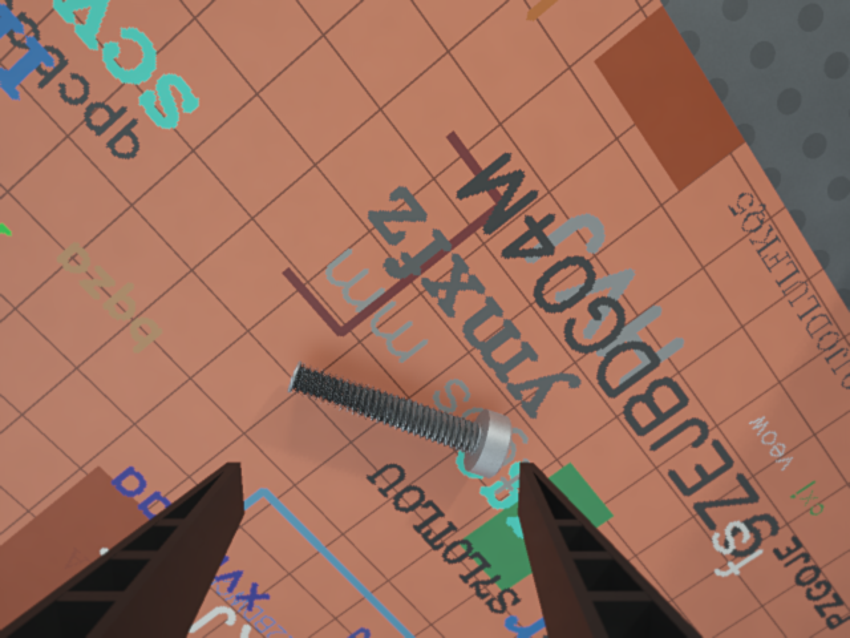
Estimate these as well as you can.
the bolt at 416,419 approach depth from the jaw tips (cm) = 6.0
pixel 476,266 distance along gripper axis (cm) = 7.5
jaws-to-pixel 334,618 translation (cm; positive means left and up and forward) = (2.6, -10.2, 7.5)
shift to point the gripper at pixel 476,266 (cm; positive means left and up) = (-2.8, 4.2)
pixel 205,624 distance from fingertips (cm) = 14.9
